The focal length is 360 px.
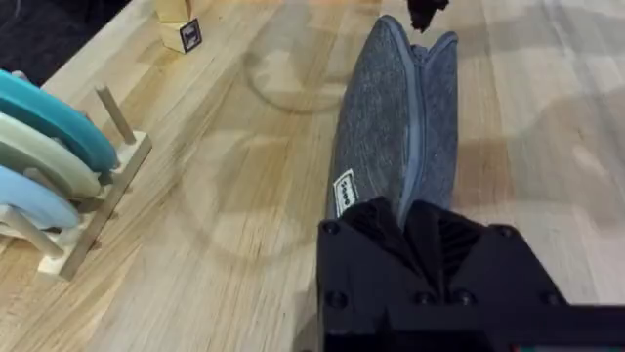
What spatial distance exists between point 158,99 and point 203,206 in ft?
0.458

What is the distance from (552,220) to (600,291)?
5.8 centimetres

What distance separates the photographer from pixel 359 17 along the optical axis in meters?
0.457

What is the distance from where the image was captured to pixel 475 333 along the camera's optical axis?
0.278ft

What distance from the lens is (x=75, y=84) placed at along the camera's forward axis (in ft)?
1.170

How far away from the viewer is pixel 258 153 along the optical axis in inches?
12.29

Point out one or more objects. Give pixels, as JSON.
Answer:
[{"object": "bag", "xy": [396, 127]}]

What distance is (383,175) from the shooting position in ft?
0.696

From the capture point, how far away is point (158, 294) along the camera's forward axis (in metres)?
0.235

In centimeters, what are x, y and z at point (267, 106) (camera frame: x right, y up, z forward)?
(-4.2, 7.2, 34.9)

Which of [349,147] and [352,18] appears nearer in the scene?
[349,147]

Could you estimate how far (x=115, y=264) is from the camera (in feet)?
0.808

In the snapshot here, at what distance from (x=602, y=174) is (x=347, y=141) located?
0.787 feet

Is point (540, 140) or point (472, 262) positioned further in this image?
point (540, 140)

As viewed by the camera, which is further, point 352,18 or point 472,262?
point 352,18

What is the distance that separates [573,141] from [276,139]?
0.281m

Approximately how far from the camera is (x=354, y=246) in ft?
0.412

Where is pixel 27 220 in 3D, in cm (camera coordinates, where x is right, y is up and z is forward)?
(-16.1, -2.3, 20.3)
